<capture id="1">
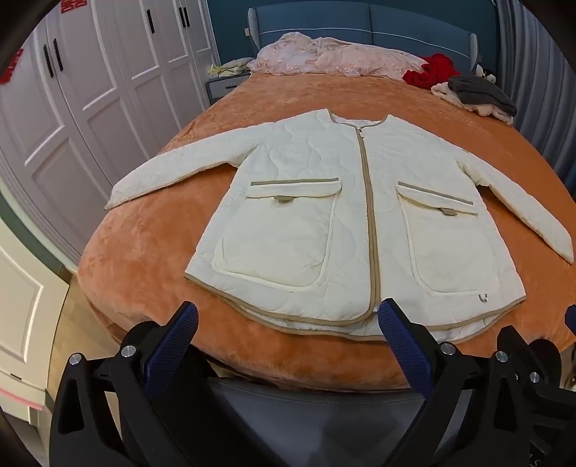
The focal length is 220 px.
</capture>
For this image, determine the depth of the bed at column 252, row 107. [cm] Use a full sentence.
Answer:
The depth of the bed at column 252, row 107 is 71.9 centimeters.
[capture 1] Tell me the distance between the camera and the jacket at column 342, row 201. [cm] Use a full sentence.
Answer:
In camera coordinates, the jacket at column 342, row 201 has a depth of 34.0 centimeters.
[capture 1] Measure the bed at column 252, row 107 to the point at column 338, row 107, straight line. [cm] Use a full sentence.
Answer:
A string stretched from the bed at column 252, row 107 to the point at column 338, row 107 would measure 31.8 centimeters.
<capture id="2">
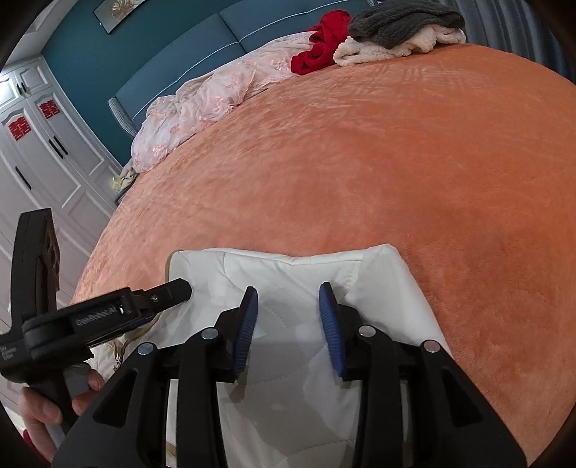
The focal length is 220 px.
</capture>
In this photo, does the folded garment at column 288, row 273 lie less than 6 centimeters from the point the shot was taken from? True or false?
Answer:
False.
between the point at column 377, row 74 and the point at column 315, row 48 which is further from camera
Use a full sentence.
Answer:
Of the pair the point at column 377, row 74 and the point at column 315, row 48, the one farther out is the point at column 315, row 48.
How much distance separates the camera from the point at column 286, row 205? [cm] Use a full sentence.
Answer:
The depth of the point at column 286, row 205 is 20.1 centimeters.
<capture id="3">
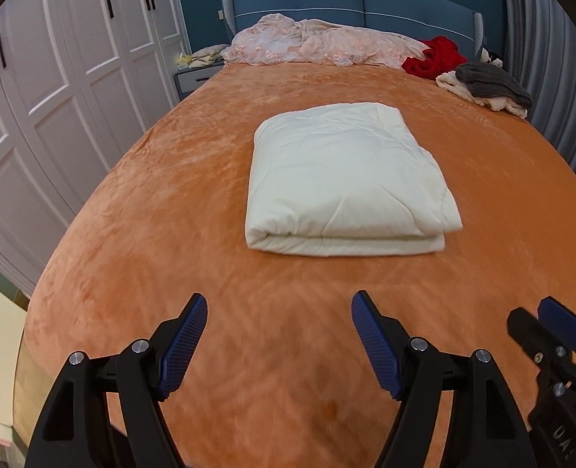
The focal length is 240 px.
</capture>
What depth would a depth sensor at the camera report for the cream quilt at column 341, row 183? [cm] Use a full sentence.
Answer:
The camera depth at the cream quilt at column 341, row 183 is 25.0 centimeters.
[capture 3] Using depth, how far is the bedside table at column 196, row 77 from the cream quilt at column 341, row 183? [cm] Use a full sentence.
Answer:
Measured point to point, the bedside table at column 196, row 77 and the cream quilt at column 341, row 183 are 176.9 centimeters apart.
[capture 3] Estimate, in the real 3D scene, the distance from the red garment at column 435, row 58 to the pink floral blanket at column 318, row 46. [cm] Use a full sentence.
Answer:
The segment joining the red garment at column 435, row 58 and the pink floral blanket at column 318, row 46 has a length of 65.7 centimeters.
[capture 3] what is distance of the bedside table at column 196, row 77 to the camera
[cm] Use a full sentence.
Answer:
The bedside table at column 196, row 77 is at a depth of 143.1 centimeters.
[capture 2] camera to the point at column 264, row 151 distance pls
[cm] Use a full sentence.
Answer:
The camera is separated from the point at column 264, row 151 by 30.7 centimeters.
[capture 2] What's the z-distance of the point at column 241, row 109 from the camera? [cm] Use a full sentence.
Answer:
Along the camera's viewing axis, the point at column 241, row 109 is 69.3 centimeters out.
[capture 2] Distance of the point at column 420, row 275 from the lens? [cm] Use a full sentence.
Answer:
The photo places the point at column 420, row 275 at a depth of 10.5 centimeters.
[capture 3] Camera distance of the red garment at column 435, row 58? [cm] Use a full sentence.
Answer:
The photo places the red garment at column 435, row 58 at a depth of 87.2 centimeters.
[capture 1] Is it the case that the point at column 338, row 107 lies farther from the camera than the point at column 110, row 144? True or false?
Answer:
False.
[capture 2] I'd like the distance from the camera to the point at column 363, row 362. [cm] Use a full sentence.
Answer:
Seen from the camera, the point at column 363, row 362 lies at a depth of 6.5 centimeters.
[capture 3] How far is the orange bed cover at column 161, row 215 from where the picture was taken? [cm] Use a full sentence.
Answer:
In camera coordinates, the orange bed cover at column 161, row 215 has a depth of 36.9 centimeters.
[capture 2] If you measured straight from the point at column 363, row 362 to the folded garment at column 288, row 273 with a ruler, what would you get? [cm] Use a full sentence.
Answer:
A string stretched from the point at column 363, row 362 to the folded garment at column 288, row 273 would measure 8.6 centimeters.
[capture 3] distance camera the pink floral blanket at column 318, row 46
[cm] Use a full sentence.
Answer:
The photo places the pink floral blanket at column 318, row 46 at a depth of 99.4 centimeters.
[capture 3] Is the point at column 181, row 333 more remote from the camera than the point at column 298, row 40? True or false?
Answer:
False.
